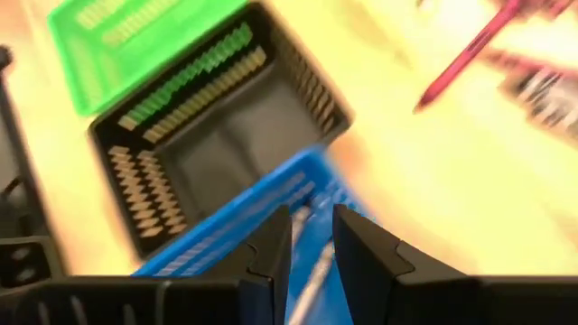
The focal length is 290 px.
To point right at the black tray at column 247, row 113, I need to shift 4.3 centimeters left and 1.1 centimeters up.
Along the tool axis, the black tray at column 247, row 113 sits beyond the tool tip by 14.0 centimeters.
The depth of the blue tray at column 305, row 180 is 18.1 centimeters.
